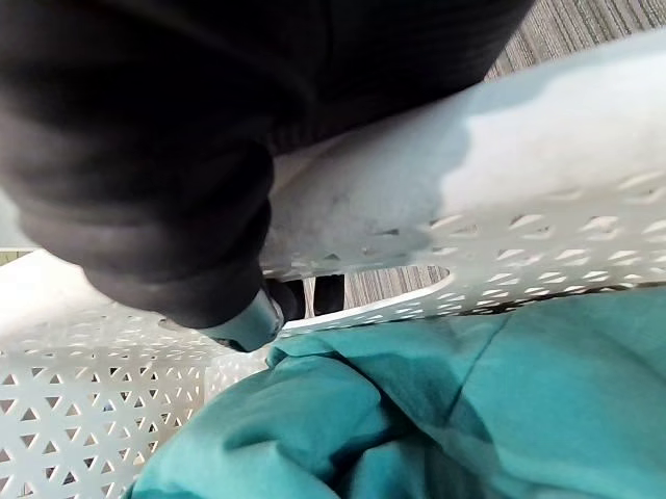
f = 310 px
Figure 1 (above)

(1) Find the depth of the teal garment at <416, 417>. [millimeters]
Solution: Approximately 116 millimetres.
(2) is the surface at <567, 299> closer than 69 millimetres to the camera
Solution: No.
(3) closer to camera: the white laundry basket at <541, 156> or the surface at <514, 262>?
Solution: The white laundry basket at <541, 156> is the nearer one.
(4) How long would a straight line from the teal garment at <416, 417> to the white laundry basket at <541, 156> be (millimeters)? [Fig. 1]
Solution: Best guess: 97 millimetres.
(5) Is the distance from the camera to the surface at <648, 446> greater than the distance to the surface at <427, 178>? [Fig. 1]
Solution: Yes.
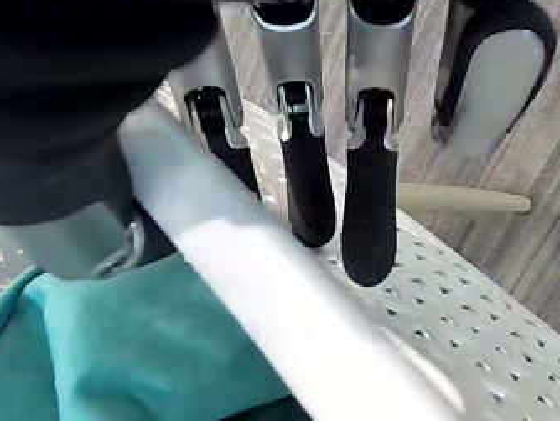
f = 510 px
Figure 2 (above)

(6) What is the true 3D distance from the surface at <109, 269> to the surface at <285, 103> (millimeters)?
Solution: Looks like 59 millimetres.
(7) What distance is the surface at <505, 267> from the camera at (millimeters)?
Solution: The surface at <505, 267> sits about 663 millimetres away.
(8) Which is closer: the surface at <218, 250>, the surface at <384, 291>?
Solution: The surface at <218, 250>.
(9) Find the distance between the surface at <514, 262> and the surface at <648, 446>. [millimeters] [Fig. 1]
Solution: Best guess: 67 millimetres.
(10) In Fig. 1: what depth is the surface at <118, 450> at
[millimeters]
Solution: The surface at <118, 450> sits about 183 millimetres away.
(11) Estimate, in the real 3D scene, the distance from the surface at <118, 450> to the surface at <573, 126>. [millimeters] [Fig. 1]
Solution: 247 millimetres or so.
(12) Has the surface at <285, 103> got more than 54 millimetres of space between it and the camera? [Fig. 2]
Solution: Yes.
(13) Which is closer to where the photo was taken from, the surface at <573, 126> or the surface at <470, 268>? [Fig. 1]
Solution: The surface at <573, 126> is in front.
